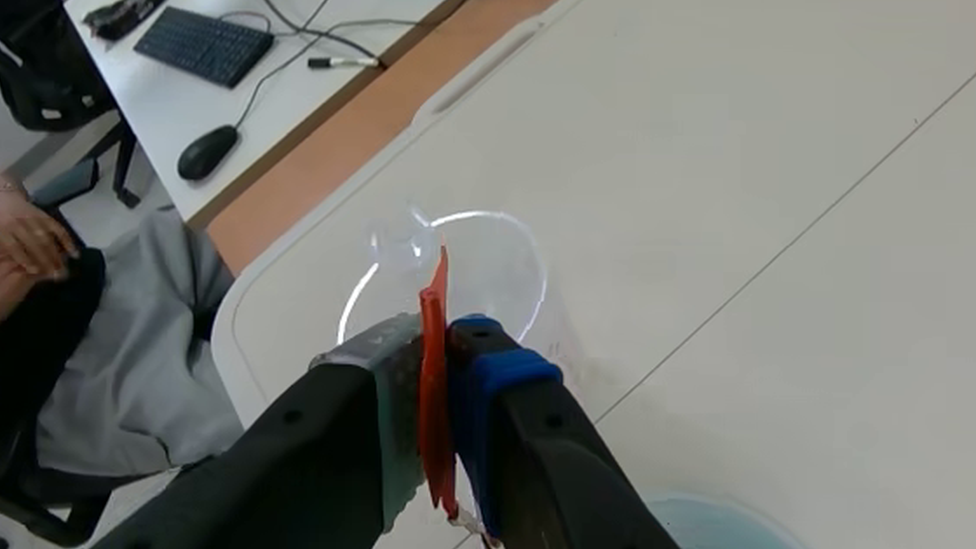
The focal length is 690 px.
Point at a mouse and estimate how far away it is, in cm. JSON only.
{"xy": [199, 159], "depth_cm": 97.0}
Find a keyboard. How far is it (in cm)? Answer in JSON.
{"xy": [211, 49], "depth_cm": 115.9}
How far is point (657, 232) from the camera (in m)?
0.36
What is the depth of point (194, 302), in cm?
117.7
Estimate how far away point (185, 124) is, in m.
1.08
